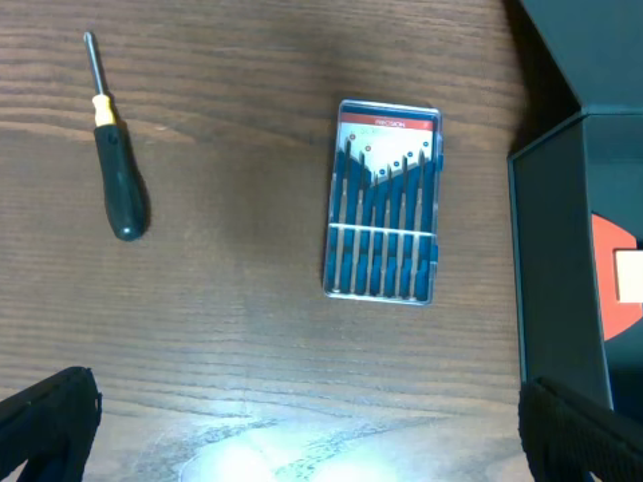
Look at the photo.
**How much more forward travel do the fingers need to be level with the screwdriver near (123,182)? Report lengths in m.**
About 0.191 m along the axis.

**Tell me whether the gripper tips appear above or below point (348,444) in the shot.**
The gripper tips appear above point (348,444) in the shot.

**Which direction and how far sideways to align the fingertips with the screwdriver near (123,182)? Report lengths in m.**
Looks like 0.119 m left.

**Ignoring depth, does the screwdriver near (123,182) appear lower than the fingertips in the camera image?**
No.

